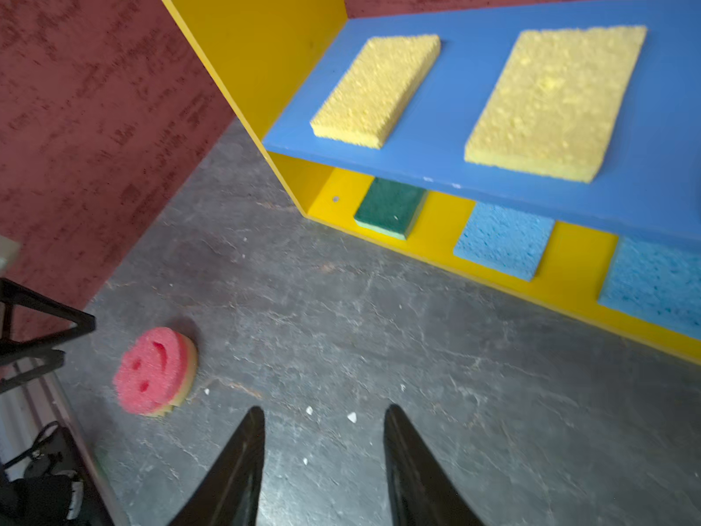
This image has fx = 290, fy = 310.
From where the picture was taken, the surface at column 159, row 396 is about 34 cm away.
By my estimate, the surface at column 77, row 173 is 47 cm from the camera.
In camera coordinates, the surface at column 9, row 383 has a depth of 26 cm.
The distance from the camera to the surface at column 250, row 292 is 41 cm.
The depth of the surface at column 288, row 304 is 39 cm.
The distance from the surface at column 250, row 292 to the surface at column 9, row 383 is 26 cm.
The photo places the surface at column 143, row 481 at a depth of 33 cm.
The range from the camera to the surface at column 392, row 419 is 9 cm.
